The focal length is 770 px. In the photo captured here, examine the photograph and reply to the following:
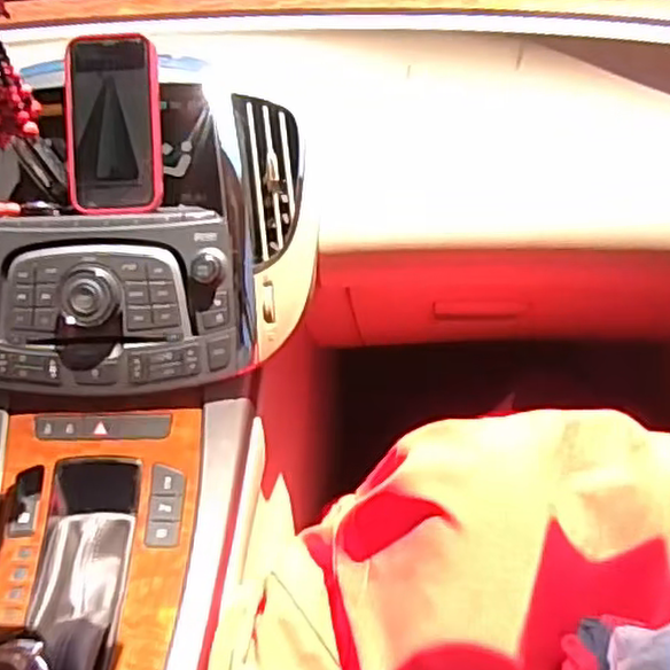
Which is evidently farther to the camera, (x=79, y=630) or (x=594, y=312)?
(x=594, y=312)

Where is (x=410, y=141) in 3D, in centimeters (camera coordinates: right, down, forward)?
(6.9, -17.7, 68.8)

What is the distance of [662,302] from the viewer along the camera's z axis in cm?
72.5

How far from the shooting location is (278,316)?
664mm

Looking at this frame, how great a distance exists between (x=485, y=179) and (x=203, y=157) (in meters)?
0.26

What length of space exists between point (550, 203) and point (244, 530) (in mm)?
403

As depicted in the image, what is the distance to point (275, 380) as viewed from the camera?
782mm

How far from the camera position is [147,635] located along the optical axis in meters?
0.62

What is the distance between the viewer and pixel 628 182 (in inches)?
26.09

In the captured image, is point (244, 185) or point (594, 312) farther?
point (594, 312)

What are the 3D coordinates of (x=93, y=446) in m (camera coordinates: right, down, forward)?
(-0.210, 0.096, 0.685)

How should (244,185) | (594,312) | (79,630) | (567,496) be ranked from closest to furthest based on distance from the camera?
(567,496) → (79,630) → (244,185) → (594,312)

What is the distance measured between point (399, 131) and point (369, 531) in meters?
0.35

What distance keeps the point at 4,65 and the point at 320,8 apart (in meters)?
0.31

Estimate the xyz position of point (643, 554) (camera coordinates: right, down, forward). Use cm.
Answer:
(19.9, 14.1, 49.5)

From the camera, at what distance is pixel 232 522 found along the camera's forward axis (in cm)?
67.0

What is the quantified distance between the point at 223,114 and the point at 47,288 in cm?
21.6

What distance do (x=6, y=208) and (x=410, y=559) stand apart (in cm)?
46.5

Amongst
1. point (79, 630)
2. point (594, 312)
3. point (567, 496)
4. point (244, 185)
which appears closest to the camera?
point (567, 496)

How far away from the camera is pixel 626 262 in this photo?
2.328 feet

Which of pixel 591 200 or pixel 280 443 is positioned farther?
pixel 280 443

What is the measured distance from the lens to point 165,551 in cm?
65.2

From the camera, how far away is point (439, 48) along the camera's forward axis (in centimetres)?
69.0
